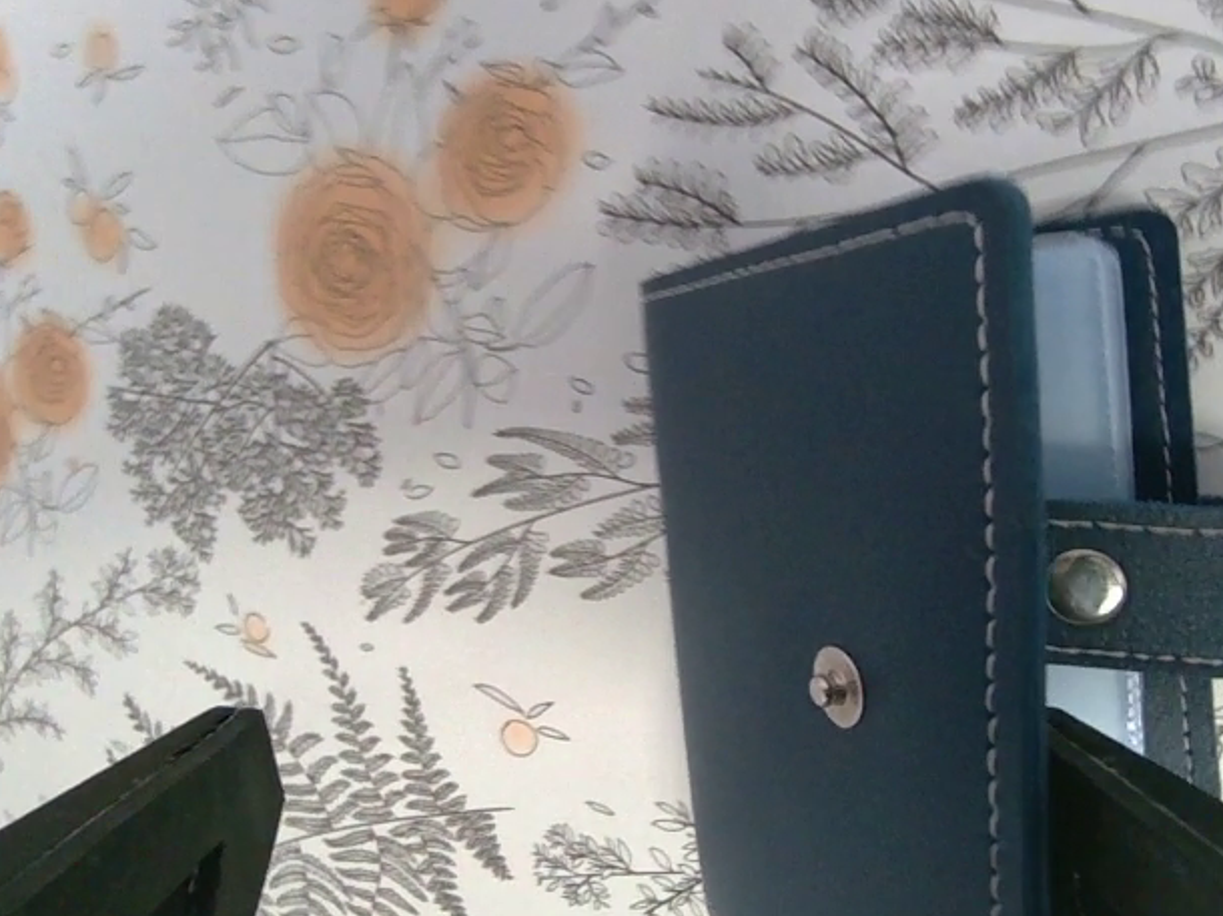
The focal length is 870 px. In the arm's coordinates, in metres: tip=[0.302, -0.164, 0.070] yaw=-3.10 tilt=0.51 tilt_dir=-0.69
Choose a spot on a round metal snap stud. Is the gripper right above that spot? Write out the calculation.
Round metal snap stud: pixel (1089, 580)
Going straight down, the gripper lands at: (730, 655)
Gap right in the image ≈ 0.047 m
Gap up in the image ≈ 0.015 m
Image right, in the arm's axes = (cos(yaw), sin(yaw)) = (cos(-3.10), sin(-3.10)) = (-0.999, -0.042)
Image up, in the arm's axes = (-sin(yaw), cos(yaw)) = (0.042, -0.999)
Move = gap right · image right + gap up · image up = 0.047 · (-0.999, -0.042) + 0.015 · (0.042, -0.999) = (-0.046, -0.017) m
New position = tip + move = (0.302, -0.164) + (-0.046, -0.017) = (0.256, -0.181) m
Distance to move = √((-0.046)² + (-0.017)²) = 0.049 m
Lined up (within 0.02 m)? 0.049 ≥ 0.02, so no
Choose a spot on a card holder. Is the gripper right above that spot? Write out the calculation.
Card holder: pixel (887, 576)
Going straight down, the gripper lands at: (730, 655)
Gap right in the image ≈ 0.025 m
Gap up in the image ≈ 0.019 m
Image right, in the arm's axes = (cos(yaw), sin(yaw)) = (cos(-3.10), sin(-3.10)) = (-0.999, -0.042)
Image up, in the arm's axes = (-sin(yaw), cos(yaw)) = (0.042, -0.999)
Move = gap right · image right + gap up · image up = 0.025 · (-0.999, -0.042) + 0.019 · (0.042, -0.999) = (-0.024, -0.020) m
New position = tip + move = (0.302, -0.164) + (-0.024, -0.020) = (0.278, -0.184) m
Distance to move = √((-0.024)² + (-0.020)²) = 0.031 m
Lined up (within 0.02 m)? 0.031 ≥ 0.02, so no
